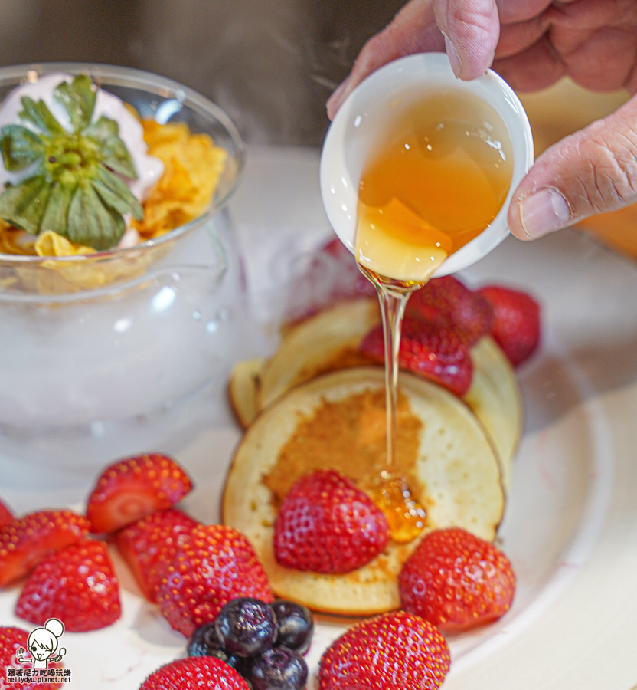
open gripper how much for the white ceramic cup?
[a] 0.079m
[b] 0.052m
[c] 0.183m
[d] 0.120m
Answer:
[b] 0.052m
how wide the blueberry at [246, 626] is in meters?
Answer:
0.014m
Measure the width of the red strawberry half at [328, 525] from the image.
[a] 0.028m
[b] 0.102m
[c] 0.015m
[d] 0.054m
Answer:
[a] 0.028m
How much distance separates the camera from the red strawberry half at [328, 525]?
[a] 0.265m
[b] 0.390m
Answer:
[a] 0.265m
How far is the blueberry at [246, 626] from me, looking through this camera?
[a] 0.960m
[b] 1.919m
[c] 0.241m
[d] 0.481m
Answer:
[c] 0.241m
